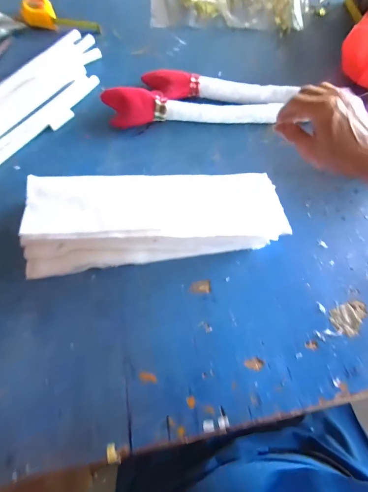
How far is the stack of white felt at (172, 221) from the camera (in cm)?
39.9
